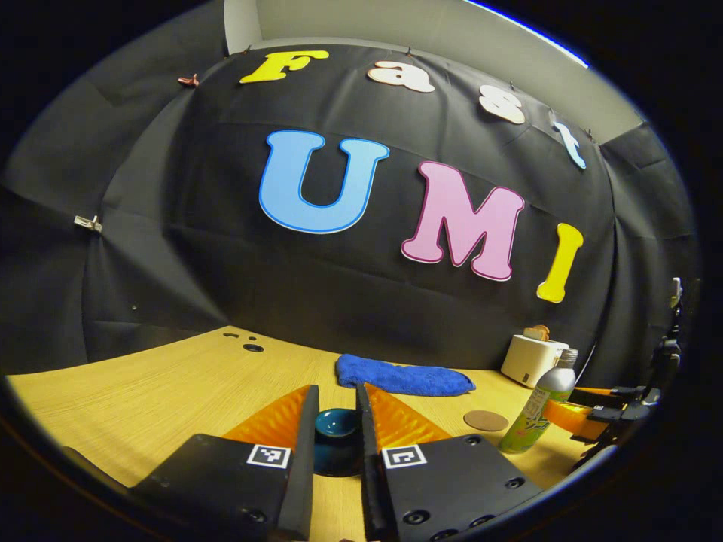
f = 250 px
- Estimate the true distance between the blue towel at (403, 378) and the dark blue lid at (336, 423). In m, please. Number only.
= 0.429
- Can you tell how far the blue towel at (403, 378) is from the camera, in m? Number only.
= 0.476
- Please tell me the depth of the round coaster at (486, 420) as seen from the camera. In m, please. Number only.
= 0.316
- Work out how far the dark blue lid at (336, 423) is from the camera's viewpoint. In m, please. Number only.
= 0.101
- The point at (319, 201) and the wooden table at (158, 399): which of them is farther from the lens?
= point at (319, 201)
- Which sits closer to the camera, the point at (487, 400) or the point at (512, 247), in this frame?
= point at (487, 400)
